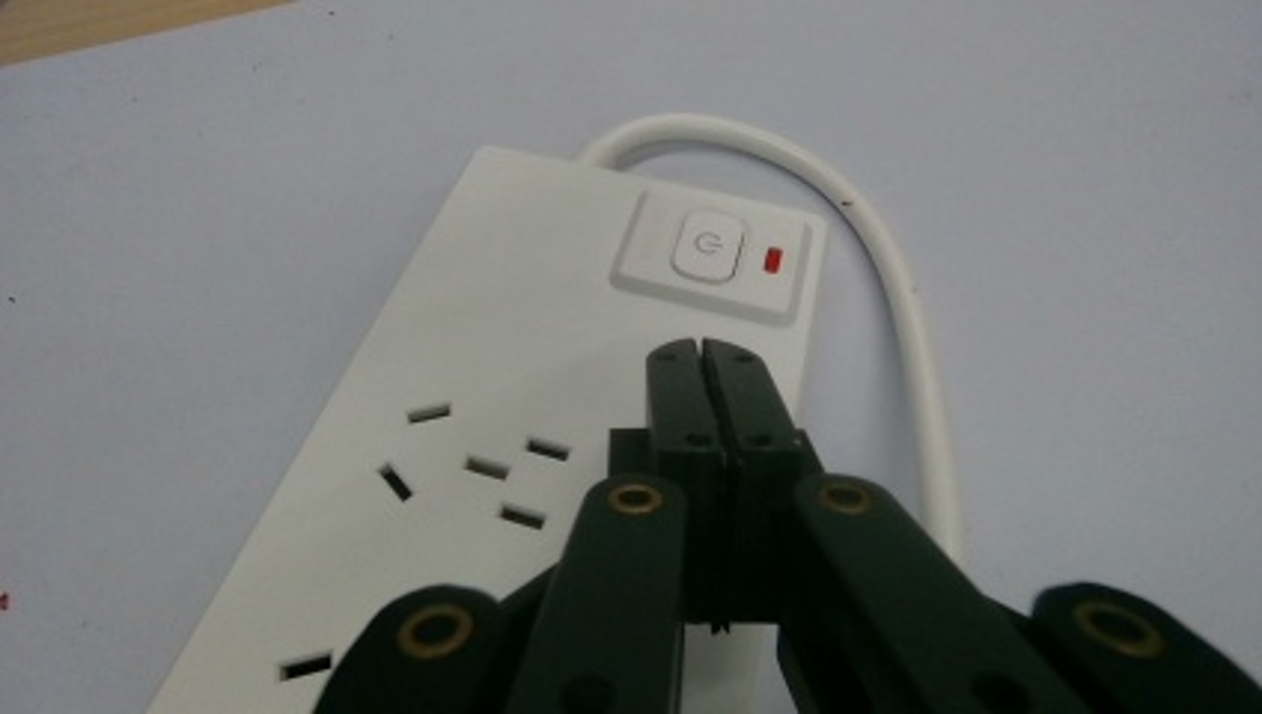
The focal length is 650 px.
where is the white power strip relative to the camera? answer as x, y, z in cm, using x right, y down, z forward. (-1.0, -2.0, 13.8)
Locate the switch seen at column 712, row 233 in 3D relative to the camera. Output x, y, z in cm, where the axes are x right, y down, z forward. (1.7, -2.7, 13.9)
